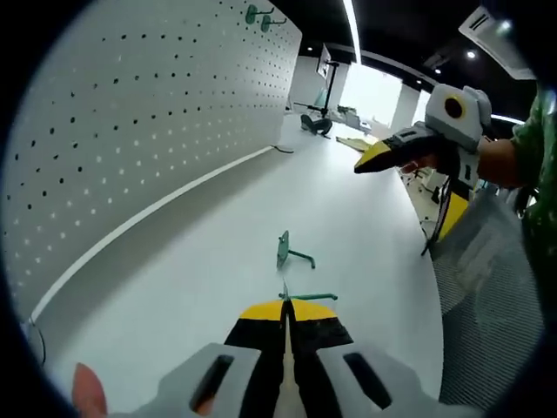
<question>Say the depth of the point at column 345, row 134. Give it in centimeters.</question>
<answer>It's roughly 109.5 centimeters from the lens.</answer>
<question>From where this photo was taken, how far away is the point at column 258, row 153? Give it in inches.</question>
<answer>The depth is 17.4 inches.</answer>
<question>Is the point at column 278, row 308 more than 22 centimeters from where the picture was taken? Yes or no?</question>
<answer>No</answer>
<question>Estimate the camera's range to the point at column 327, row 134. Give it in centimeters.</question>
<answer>The camera is 90.4 centimeters from the point at column 327, row 134.</answer>
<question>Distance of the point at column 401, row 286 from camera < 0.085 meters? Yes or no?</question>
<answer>No</answer>
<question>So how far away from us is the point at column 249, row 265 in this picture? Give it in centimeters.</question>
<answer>Close to 18.4 centimeters.</answer>
